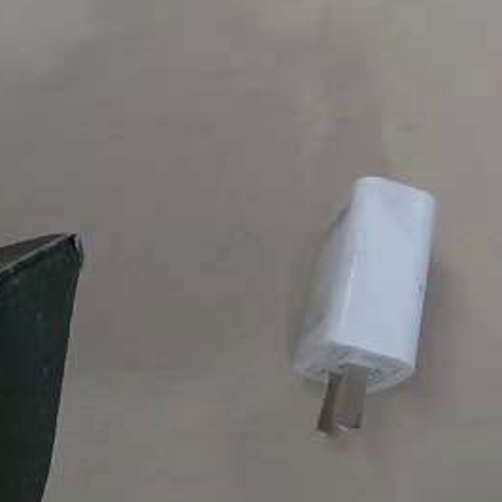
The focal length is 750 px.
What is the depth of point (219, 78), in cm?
21.7
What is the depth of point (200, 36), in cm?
22.2
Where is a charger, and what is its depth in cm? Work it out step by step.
Position in the image: (367, 284)
Edges: (339, 426), (395, 184)
Apparent size = √((395 - 339)² + (426 - 184)²) = 248 px
Physical size ≈ 5.7 cm
Distance = focal length × physical size / apparent size = 750 × 5.7 / 248 = 17.2 cm
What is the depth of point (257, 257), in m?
0.19
